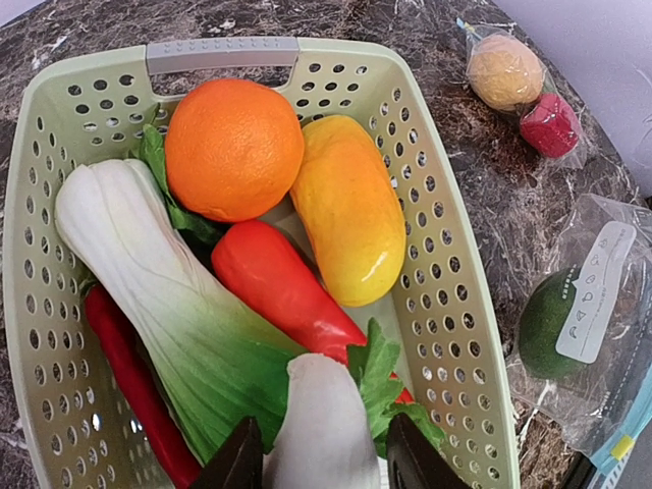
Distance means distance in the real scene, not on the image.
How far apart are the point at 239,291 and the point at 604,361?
0.211m

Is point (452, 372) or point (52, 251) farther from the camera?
point (452, 372)

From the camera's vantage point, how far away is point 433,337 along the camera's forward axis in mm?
189

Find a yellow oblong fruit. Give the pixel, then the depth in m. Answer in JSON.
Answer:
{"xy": [349, 209], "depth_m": 0.178}

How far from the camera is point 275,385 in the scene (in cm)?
12.8

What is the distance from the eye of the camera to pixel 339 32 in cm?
29.4

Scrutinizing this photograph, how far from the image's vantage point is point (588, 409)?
6.08 inches

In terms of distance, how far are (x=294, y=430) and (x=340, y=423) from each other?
12 mm

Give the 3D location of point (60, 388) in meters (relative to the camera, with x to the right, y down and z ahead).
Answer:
(-0.114, 0.063, 0.117)

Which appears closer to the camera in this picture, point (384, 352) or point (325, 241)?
point (384, 352)

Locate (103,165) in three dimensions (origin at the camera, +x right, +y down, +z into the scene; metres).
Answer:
(-0.101, -0.038, 0.142)

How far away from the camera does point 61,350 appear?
0.127 meters

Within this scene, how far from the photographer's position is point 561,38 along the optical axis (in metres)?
0.418

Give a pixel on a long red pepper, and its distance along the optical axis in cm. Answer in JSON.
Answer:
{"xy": [280, 290], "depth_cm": 17.2}

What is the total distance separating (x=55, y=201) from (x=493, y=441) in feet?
0.851

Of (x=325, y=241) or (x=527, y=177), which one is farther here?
(x=527, y=177)

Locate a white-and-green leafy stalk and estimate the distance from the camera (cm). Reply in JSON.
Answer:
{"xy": [173, 295], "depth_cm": 13.9}

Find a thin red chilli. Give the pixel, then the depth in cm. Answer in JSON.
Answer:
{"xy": [127, 372], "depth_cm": 14.2}

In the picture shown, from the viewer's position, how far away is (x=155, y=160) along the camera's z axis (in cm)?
14.9

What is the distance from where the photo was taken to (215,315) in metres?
0.142

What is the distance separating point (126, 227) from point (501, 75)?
324mm

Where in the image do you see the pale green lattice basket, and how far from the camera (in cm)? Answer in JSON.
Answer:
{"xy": [460, 336], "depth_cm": 16.8}
